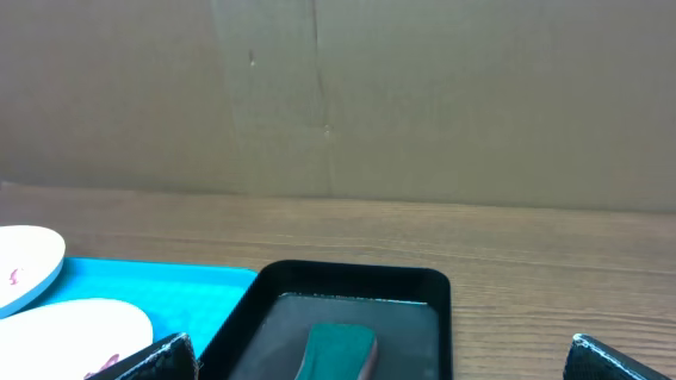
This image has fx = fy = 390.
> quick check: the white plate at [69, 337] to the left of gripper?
Yes.
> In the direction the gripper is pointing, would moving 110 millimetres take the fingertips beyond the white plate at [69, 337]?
No.
